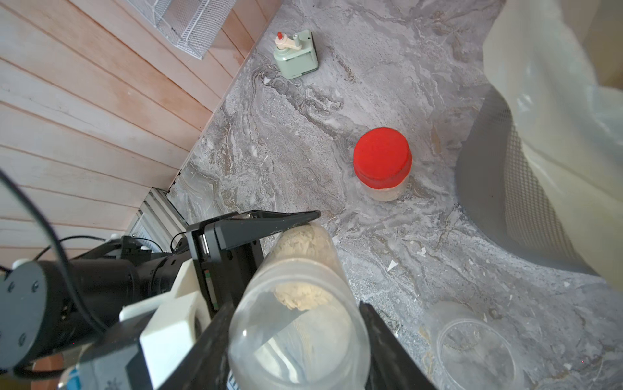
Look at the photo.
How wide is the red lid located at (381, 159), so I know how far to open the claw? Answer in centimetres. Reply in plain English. The red lid located at (381, 159) has a width of 6.7 centimetres.
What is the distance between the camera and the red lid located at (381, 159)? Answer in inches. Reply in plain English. The red lid located at (381, 159) appears at a camera distance of 10.4 inches.
